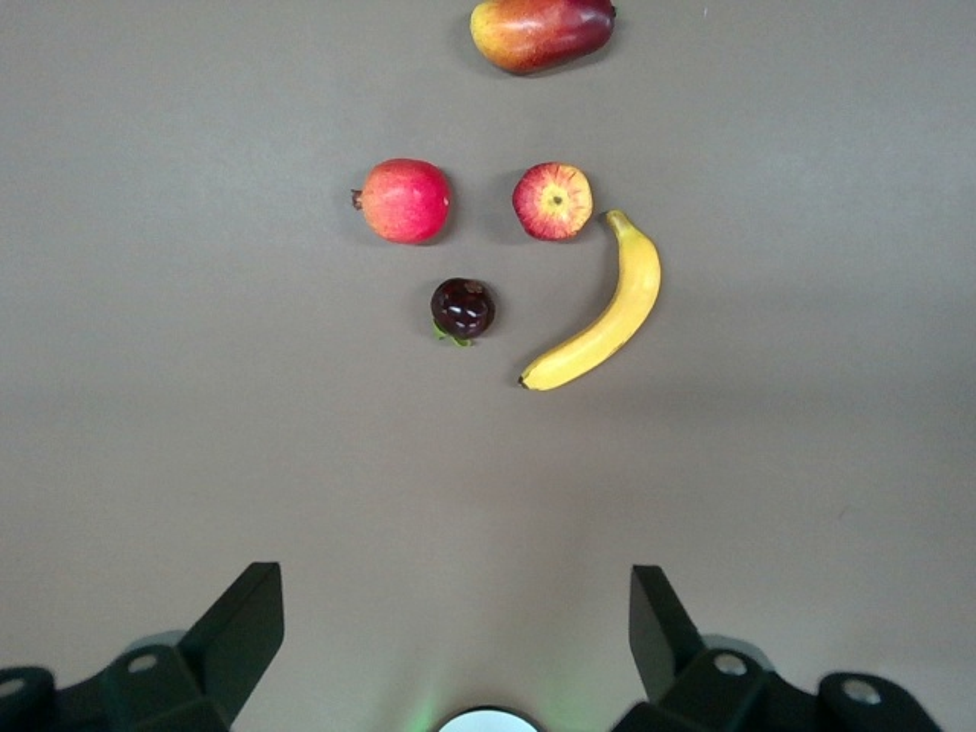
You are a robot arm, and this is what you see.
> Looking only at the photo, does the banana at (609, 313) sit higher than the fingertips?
Yes.
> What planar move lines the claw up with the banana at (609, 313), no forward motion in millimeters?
Correction is 121 millimeters right and 83 millimeters up.
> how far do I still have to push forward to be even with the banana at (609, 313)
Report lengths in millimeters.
411 millimeters forward.
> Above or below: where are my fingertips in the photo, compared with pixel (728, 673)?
In the photo, the fingertips are above pixel (728, 673).
